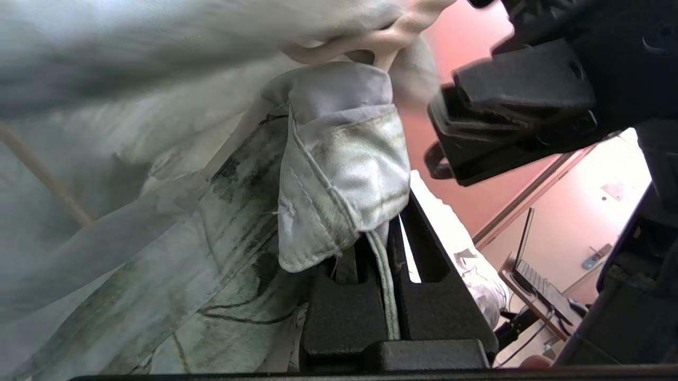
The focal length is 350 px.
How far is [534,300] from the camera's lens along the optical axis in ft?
3.365

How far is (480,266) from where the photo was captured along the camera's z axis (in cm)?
146.0

